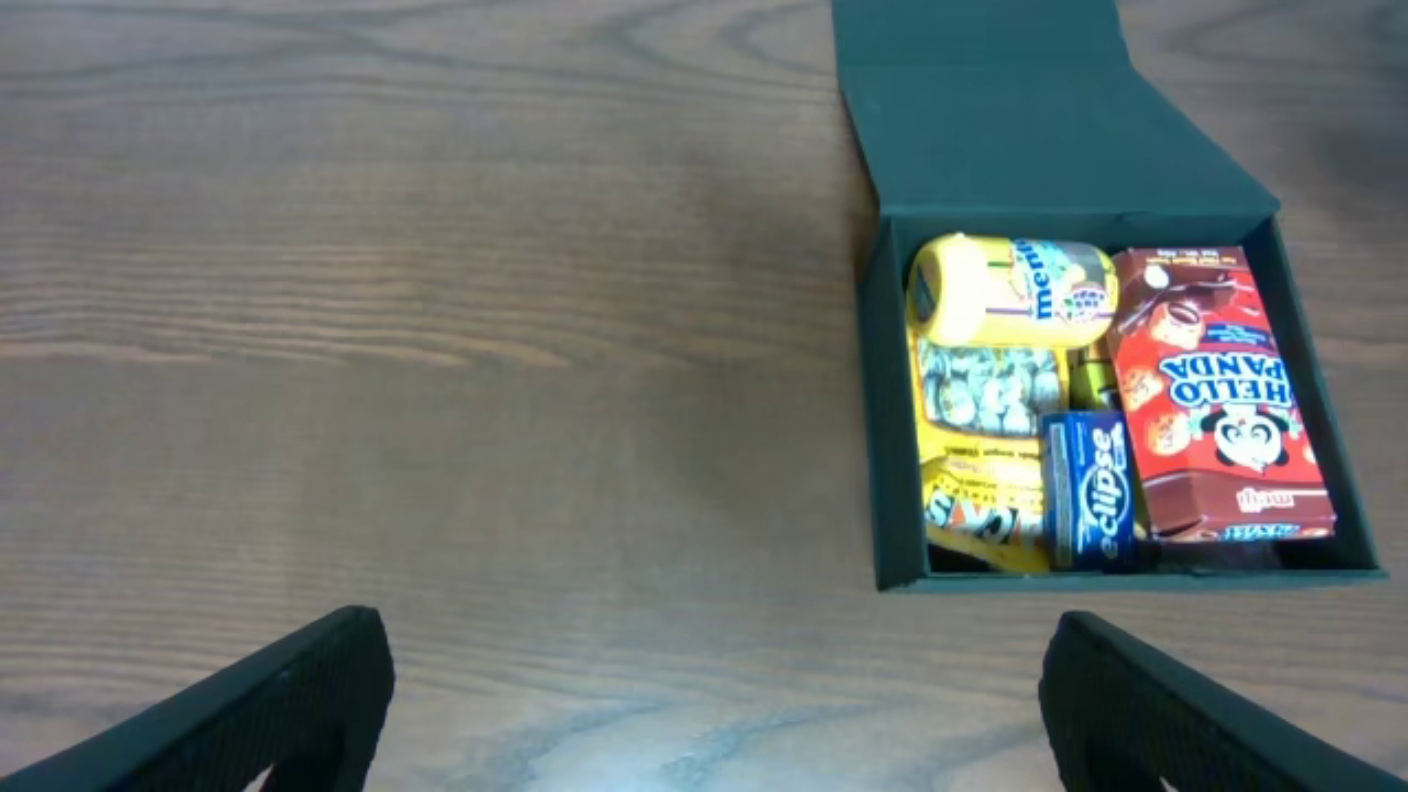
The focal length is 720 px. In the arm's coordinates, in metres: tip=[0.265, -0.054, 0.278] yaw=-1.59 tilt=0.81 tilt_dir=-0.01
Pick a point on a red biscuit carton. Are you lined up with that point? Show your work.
Red biscuit carton: pixel (1224, 458)
Going straight down, the gripper lands at: (709, 656)
Gap right in the image ≈ 0.226 m
Gap up in the image ≈ 0.084 m
Image right, in the arm's axes = (cos(yaw), sin(yaw)) = (cos(-1.59), sin(-1.59)) = (-0.019, -1.000)
Image up, in the arm's axes = (-sin(yaw), cos(yaw)) = (1.000, -0.019)
Move = gap right × image right + gap up × image up = 0.226 × (-0.019, -1.000) + 0.084 × (1.000, -0.019) = (0.080, -0.228) m
Target = tip + move = (0.265, -0.054) + (0.080, -0.228) = (0.345, -0.282) m
Length of the move = √(0.080² + (-0.228)²) = 0.242 m
Lined up (within 0.02 m)? 0.242 ≥ 0.02, so no
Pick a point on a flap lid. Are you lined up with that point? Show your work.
Flap lid: pixel (1008, 117)
Going straight down, the gripper lands at: (709, 656)
Gap right in the image ≈ 0.176 m
Gap up in the image ≈ 0.306 m
Image right, in the arm's axes = (cos(yaw), sin(yaw)) = (cos(-1.59), sin(-1.59)) = (-0.019, -1.000)
Image up, in the arm's axes = (-sin(yaw), cos(yaw)) = (1.000, -0.019)
Move = gap right × image right + gap up × image up = 0.176 × (-0.019, -1.000) + 0.306 × (1.000, -0.019) = (0.303, -0.182) m
Target = tip + move = (0.265, -0.054) + (0.303, -0.182) = (0.568, -0.236) m
Length of the move = √(0.303² + (-0.182)²) = 0.353 m
Lined up (within 0.02 m)? 0.353 ≥ 0.02, so no
